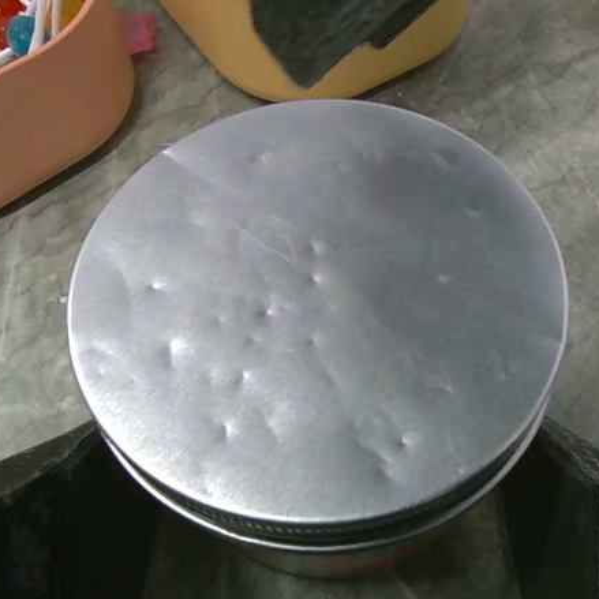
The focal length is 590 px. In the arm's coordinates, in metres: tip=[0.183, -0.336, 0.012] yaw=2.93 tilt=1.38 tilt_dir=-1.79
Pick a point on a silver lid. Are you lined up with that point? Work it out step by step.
Silver lid: at (321, 287)
Where the gripper would land, going straight down: (337, 400)
Offset right in the picture: about -0.003 m
Offset up in the picture: about -0.005 m (measured parallel to the ground, though from here the point appears above the landing spot)
Picture right, in the arm's axes = (cos(yaw), sin(yaw)) = (cos(2.93), sin(2.93)) = (-0.978, 0.210)
Picture up, in the arm's axes = (-sin(yaw), cos(yaw)) = (-0.210, -0.978)
Move = offset right * picture right + offset up * picture up = -0.003 * (-0.978, 0.210) + (-0.005) * (-0.210, -0.978) = (0.004, 0.004) m
New position = tip + move = (0.183, -0.336) + (0.004, 0.004) = (0.187, -0.332) m
Length of the move = sqrt(0.004^2 + 0.004^2) = 0.006 m
Lined up (within 0.02 m)? 0.006 < 0.02, so yes
